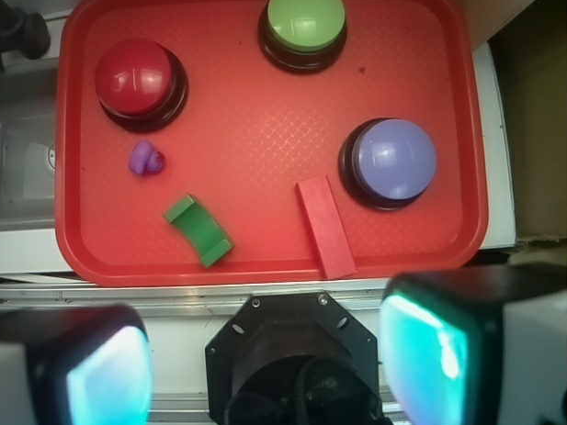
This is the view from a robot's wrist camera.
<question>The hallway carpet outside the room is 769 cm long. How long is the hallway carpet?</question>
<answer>The hallway carpet is 769 cm long.</answer>
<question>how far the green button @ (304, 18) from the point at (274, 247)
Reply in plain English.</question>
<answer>That's roughly 21 centimetres.</answer>
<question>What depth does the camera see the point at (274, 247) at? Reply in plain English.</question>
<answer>Looks like 29 centimetres.</answer>
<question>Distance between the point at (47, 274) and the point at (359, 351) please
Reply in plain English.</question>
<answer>Somewhere around 30 centimetres.</answer>
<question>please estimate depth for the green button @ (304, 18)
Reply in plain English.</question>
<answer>About 26 centimetres.</answer>
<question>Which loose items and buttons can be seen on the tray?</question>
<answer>Three dome buttons, a green arch-shaped block, a red rectangular block and a small purple object.</answer>
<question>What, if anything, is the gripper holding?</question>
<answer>The gripper isn't holding anything.</answer>
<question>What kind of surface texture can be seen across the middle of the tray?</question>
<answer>The tray has a fine, raised crisscross or woven-looking texture.</answer>
